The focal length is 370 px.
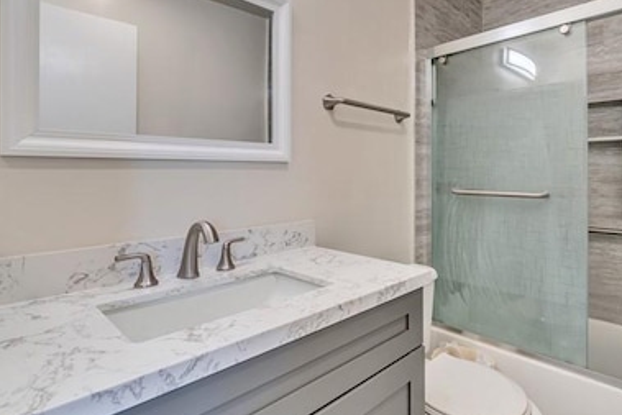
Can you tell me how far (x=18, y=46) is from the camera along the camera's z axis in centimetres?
91

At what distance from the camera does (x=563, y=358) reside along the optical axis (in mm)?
1387

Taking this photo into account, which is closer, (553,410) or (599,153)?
(553,410)

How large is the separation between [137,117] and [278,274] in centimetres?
55

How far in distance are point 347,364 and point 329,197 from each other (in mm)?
733

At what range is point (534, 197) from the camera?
4.83 feet

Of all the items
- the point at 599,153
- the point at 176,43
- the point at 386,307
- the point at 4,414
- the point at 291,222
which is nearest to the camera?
the point at 4,414

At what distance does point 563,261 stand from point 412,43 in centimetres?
123

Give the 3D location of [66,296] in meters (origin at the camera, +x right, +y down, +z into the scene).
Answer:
(-0.50, 0.18, 0.98)

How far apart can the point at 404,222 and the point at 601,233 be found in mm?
1092

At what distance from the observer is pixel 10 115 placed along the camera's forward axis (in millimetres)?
918

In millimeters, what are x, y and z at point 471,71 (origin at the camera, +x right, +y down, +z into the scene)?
(805, -678, 1673)

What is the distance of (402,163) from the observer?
1.74 meters

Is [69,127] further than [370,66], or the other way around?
[370,66]

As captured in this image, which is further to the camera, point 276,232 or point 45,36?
point 276,232

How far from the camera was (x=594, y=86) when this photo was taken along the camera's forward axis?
168 cm

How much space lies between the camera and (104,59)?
1.02 metres

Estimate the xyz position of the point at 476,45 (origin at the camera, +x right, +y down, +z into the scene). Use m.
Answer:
(0.81, -0.79, 1.61)

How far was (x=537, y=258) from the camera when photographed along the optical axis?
1.50 meters

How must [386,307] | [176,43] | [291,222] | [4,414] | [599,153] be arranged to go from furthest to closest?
[599,153] → [291,222] → [176,43] → [386,307] → [4,414]

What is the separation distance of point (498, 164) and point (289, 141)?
995mm

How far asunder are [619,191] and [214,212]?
193 centimetres

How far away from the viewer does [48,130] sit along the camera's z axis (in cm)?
96
